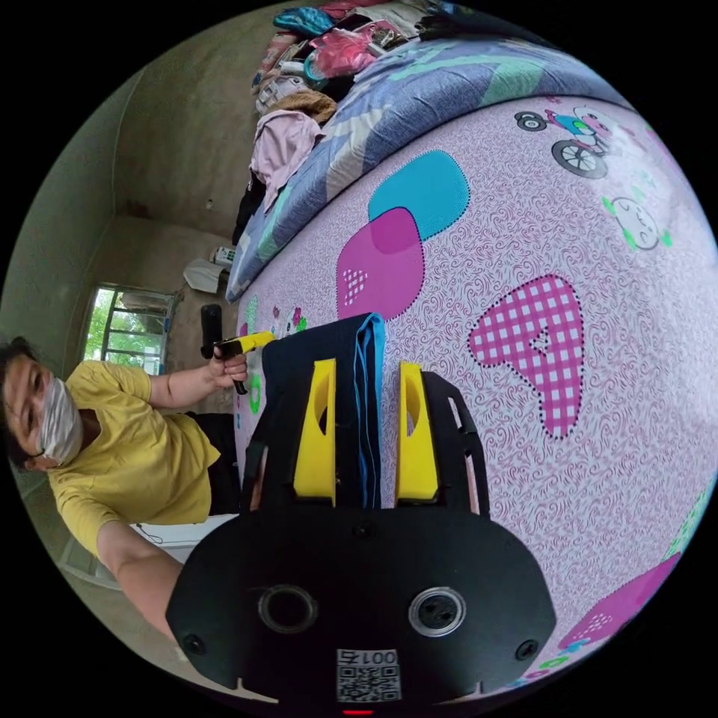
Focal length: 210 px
* **distance camera to point (475, 352):** 7.8 inches
* **point (449, 279) observed depth:** 8.8 inches
* **point (447, 216) depth value:** 8.8 inches
* **depth reading for point (399, 339):** 10.7 inches
* **lens-to-point (247, 422) distance:** 28.4 inches
